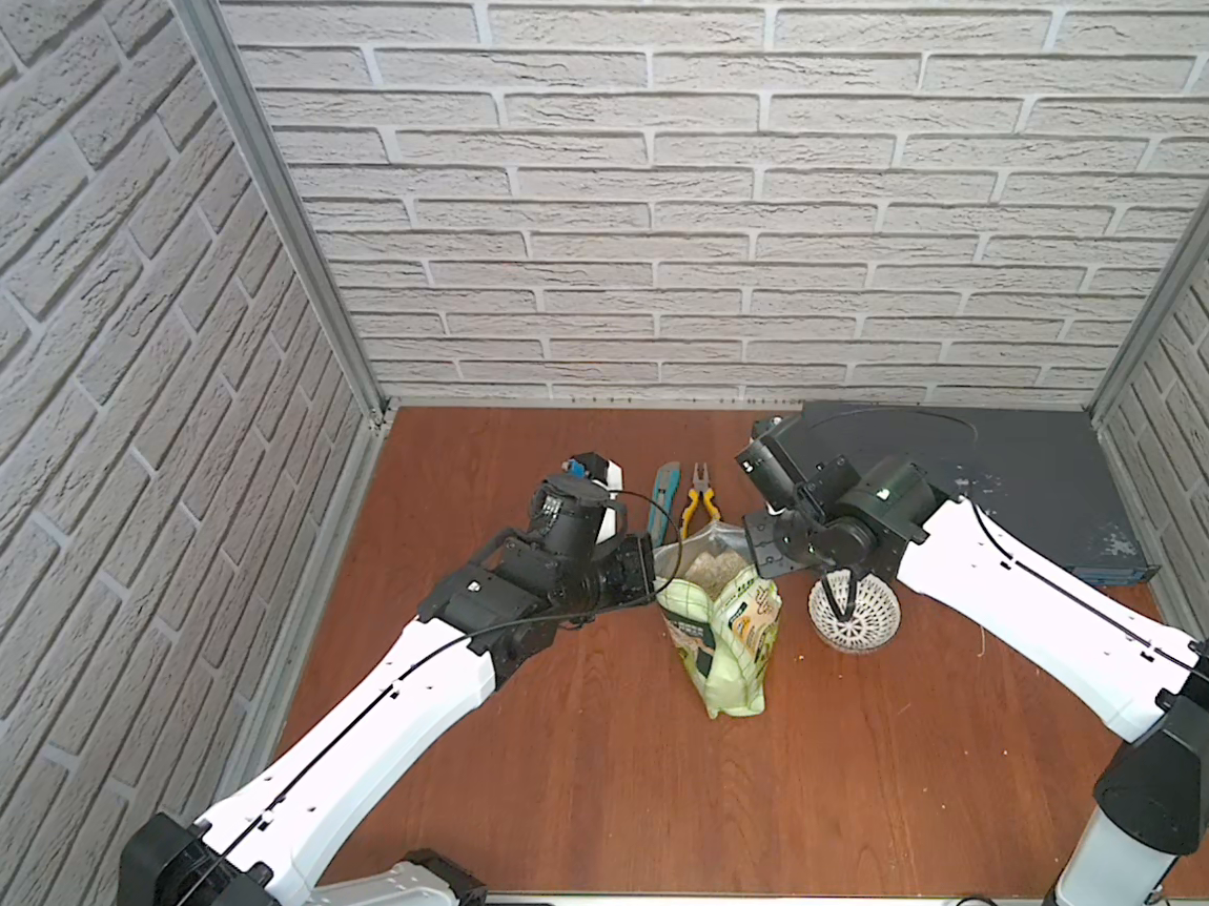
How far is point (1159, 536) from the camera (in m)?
1.125
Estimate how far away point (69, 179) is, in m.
0.651
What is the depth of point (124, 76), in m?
0.720
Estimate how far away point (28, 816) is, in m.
0.627
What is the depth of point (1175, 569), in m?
1.083
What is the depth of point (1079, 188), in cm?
98.0
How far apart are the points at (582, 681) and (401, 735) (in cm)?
47.3
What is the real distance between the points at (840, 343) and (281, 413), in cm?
80.0
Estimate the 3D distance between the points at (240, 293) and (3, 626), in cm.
45.9
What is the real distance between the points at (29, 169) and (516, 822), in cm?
74.3
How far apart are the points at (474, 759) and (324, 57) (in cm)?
81.7
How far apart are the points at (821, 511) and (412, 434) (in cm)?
83.6
